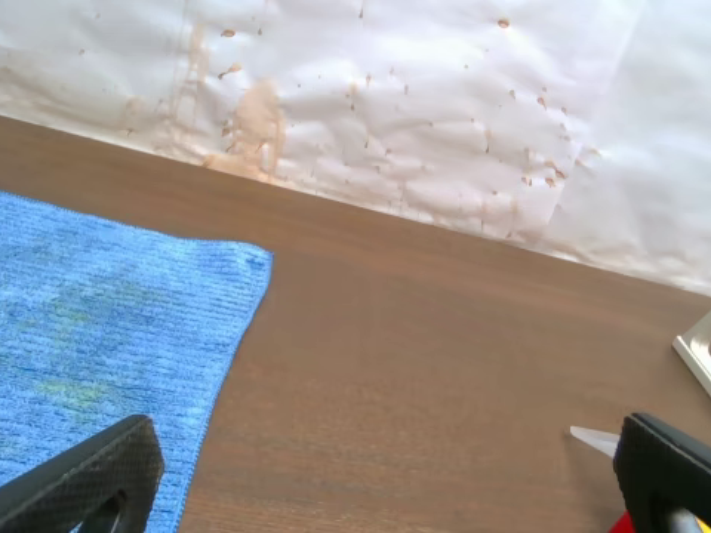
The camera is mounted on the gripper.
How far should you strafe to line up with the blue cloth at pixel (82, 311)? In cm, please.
left by 22.1
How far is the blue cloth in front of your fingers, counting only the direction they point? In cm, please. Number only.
20.2
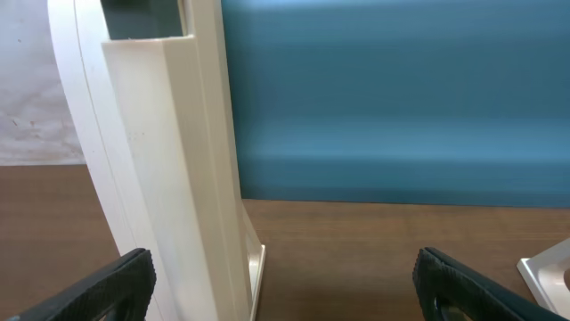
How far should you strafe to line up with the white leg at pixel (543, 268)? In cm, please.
right by 23.3
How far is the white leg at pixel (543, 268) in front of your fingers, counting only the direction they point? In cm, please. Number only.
11.6
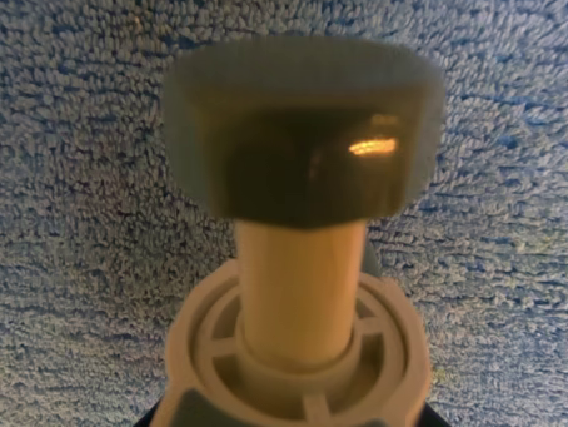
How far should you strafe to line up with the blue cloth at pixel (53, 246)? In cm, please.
left by 5.8
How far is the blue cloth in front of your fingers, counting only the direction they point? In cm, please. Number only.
1.3
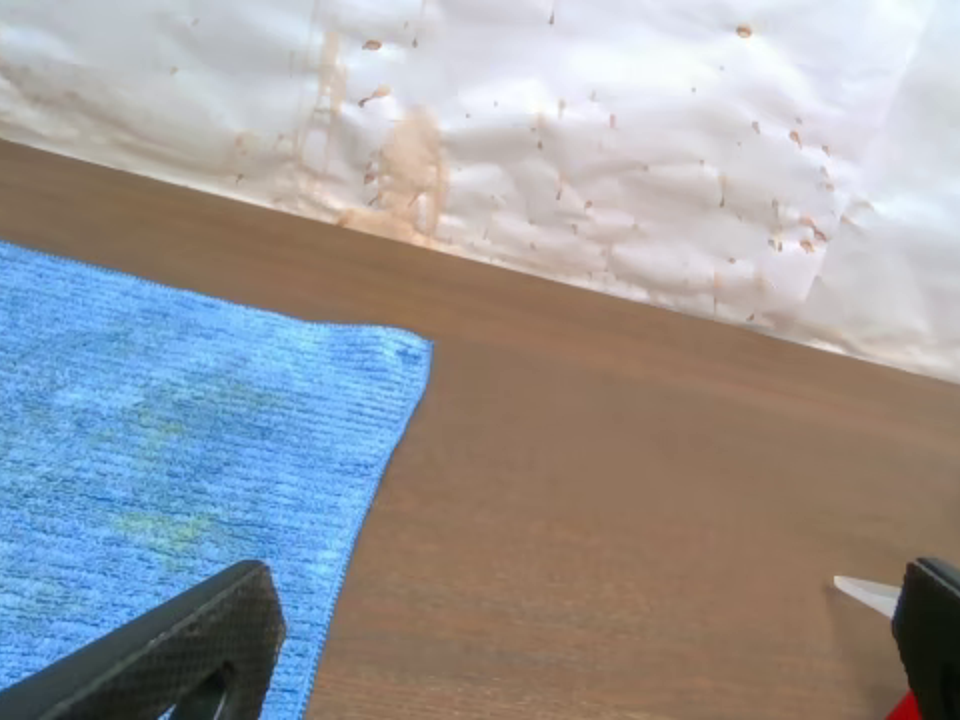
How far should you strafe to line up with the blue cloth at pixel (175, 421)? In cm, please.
left by 22.1
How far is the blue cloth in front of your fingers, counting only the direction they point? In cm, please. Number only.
20.2
